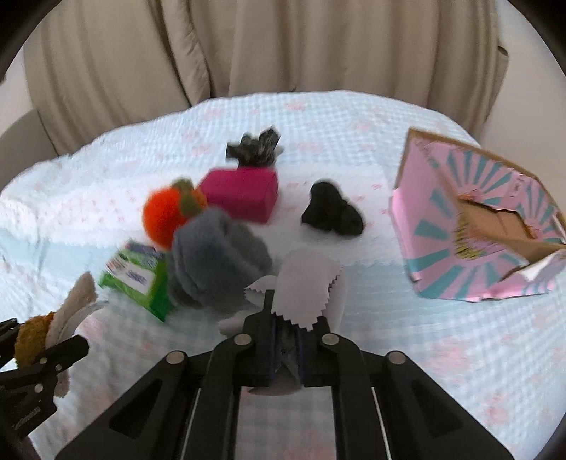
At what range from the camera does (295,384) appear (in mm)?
97

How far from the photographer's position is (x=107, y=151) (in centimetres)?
45.9

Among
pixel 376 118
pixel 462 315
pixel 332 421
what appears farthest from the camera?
pixel 376 118

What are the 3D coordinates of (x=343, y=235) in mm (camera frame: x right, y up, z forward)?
(63, 6, 224)

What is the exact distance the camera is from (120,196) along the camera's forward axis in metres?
0.298

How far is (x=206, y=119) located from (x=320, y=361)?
1.767 feet

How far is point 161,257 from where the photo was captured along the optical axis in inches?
7.18

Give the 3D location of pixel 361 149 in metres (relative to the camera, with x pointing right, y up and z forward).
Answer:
(0.131, 0.156, 0.333)

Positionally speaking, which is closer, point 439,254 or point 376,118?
point 439,254

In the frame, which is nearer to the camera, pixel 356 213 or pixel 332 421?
pixel 332 421

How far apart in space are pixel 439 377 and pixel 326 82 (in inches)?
30.63

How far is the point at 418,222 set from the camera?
196mm

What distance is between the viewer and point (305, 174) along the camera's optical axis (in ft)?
0.958

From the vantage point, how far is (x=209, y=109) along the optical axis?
44.8 cm

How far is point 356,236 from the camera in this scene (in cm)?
22.2

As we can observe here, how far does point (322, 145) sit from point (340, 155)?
0.043 metres

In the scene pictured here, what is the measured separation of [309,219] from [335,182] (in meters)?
0.088

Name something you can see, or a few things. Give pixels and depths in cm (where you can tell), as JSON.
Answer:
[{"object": "thin grey cloth", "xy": [304, 280]}, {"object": "orange plush", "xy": [162, 216], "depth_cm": 19.9}, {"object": "magenta block", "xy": [241, 194], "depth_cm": 22.8}, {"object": "green packet", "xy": [138, 280], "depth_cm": 16.8}, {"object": "grey plush", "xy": [216, 254], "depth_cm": 15.4}]
